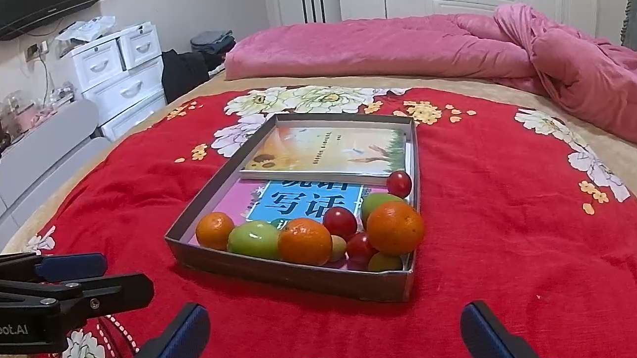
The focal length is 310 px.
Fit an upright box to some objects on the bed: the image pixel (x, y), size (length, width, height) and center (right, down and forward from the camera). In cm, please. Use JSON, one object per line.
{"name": "gray shallow box", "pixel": [392, 286], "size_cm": [22.9, 22.1, 3.1], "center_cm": [-2.0, 1.7, 31.6]}

